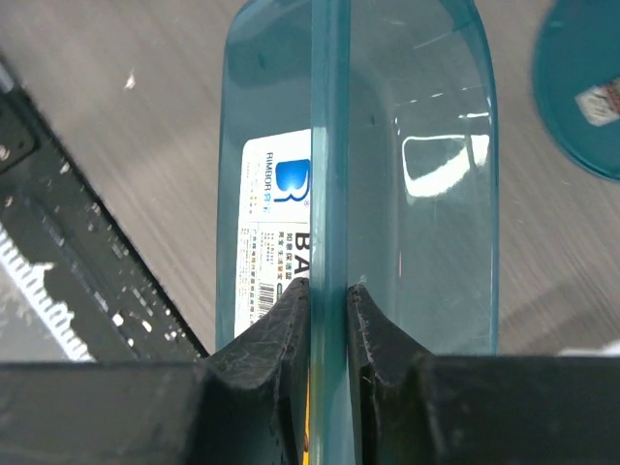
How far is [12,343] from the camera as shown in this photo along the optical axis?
19.53 inches

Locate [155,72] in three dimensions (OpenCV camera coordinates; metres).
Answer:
(-0.167, -0.174, 0.468)

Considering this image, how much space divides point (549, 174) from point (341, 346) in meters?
0.410

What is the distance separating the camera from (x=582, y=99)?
366 millimetres

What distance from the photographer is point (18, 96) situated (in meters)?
0.480

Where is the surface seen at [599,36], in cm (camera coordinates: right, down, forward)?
(23.5, -16.0, 32.4)

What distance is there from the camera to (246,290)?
0.171 meters

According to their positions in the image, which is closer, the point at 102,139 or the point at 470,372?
the point at 470,372

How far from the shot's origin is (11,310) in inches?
19.44

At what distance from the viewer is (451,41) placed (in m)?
0.276

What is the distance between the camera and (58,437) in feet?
0.104

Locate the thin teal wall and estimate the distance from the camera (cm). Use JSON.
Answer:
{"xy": [329, 174], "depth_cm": 12.6}

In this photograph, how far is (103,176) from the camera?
48.0 cm

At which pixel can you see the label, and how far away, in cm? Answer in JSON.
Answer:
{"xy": [271, 232], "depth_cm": 16.6}

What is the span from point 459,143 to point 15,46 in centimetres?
48.8

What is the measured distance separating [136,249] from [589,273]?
1.664ft

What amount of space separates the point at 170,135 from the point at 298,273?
1.207 ft

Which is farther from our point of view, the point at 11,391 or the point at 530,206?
the point at 530,206

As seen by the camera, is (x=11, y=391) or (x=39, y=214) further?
(x=39, y=214)
